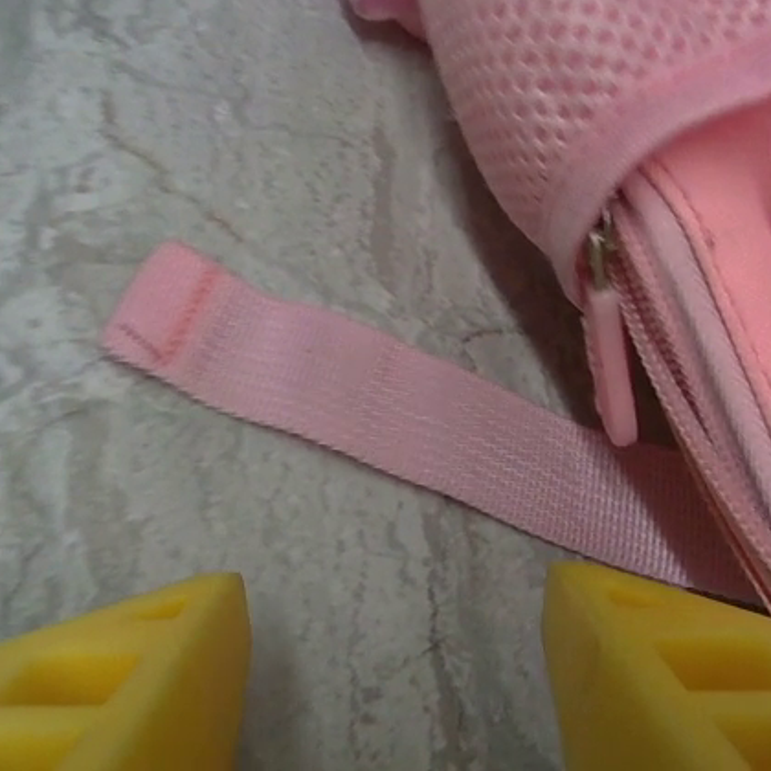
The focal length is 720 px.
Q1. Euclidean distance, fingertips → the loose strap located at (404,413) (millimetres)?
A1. Approximately 43 mm

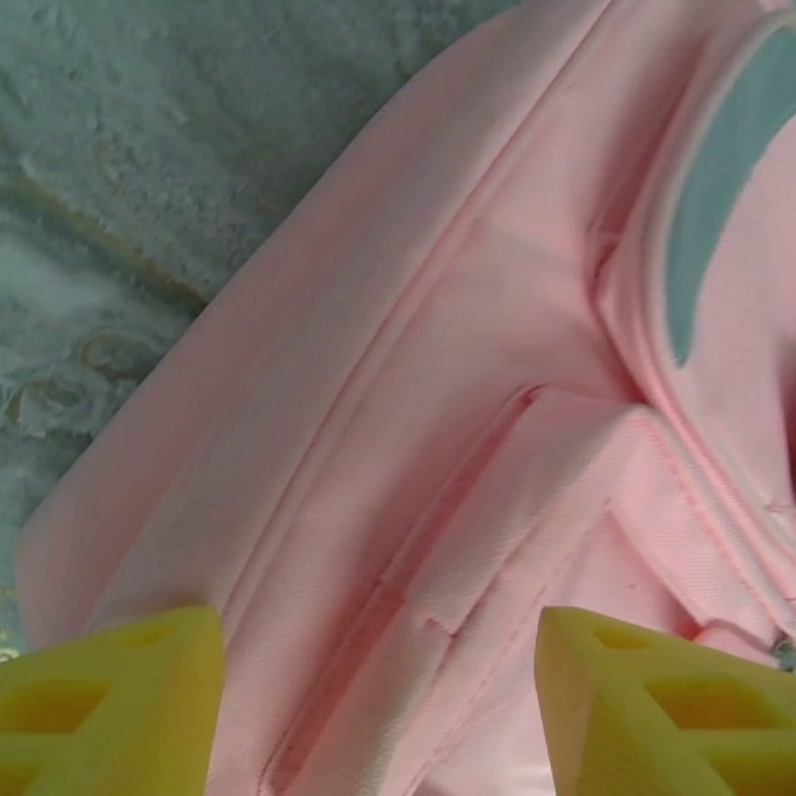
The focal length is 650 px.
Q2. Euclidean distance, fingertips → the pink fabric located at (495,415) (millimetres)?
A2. Approximately 56 mm

